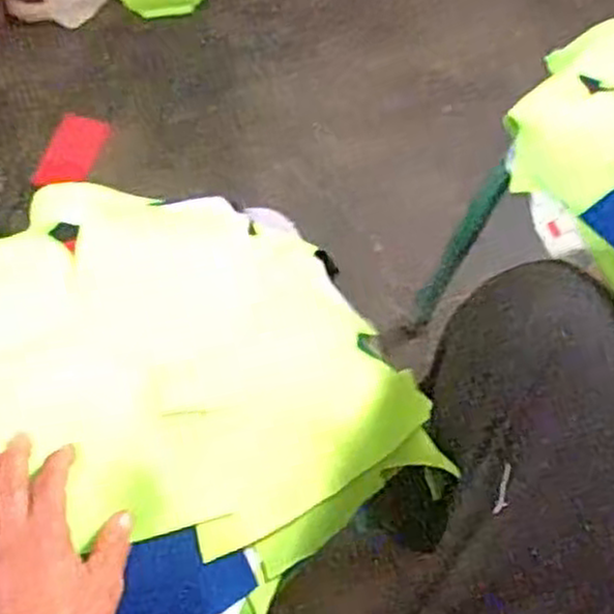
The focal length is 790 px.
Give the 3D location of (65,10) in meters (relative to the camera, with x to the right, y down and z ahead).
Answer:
(-0.357, -0.438, 1.154)

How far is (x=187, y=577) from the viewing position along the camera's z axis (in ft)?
1.676

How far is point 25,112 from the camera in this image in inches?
43.14

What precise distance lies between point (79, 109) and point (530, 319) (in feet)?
2.700

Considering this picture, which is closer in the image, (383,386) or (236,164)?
(383,386)

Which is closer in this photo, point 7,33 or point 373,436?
point 373,436

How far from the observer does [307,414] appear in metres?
0.562

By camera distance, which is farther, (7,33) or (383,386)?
(7,33)

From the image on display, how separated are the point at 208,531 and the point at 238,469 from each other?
0.151ft

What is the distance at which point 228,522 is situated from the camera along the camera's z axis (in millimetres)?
525

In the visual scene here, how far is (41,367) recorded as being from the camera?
54.0 centimetres

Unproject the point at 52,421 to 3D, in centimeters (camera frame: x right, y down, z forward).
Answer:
(-17.0, 7.7, 52.4)

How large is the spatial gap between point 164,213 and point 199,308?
9.5 centimetres

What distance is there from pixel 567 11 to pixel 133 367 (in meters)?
0.968

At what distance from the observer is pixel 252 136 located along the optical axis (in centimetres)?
113.4

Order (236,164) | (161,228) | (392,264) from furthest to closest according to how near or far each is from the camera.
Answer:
(236,164)
(392,264)
(161,228)

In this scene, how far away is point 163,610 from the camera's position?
50.2 cm

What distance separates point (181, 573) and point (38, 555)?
0.102m

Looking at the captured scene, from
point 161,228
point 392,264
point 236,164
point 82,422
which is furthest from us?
point 236,164

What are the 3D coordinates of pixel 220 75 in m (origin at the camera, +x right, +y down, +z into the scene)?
(-0.130, -0.346, 1.170)

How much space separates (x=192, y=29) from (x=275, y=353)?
78.5cm

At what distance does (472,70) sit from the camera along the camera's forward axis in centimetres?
117.2

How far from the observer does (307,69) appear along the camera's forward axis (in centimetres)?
117.0
